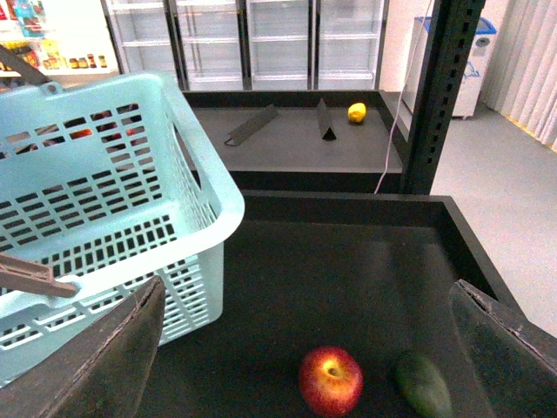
- what depth is the yellow fruit located at column 357, row 112 at
- 1.292 meters
- farther from camera: the basket located at column 105, row 226 or the apple located at column 331, row 380?
- The basket
- Is the green oval fruit located at column 422, row 385 more distant from the camera than 0.29 meters? Yes or no?
- Yes
- Let me check the distance from the apple located at column 331, row 380 to the point at column 75, row 97.
- 0.439 meters
